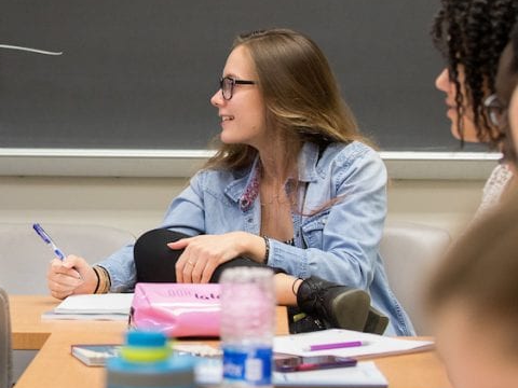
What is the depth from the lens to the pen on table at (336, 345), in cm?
427.5
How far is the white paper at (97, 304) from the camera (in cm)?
521.9
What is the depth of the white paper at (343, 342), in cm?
426.7
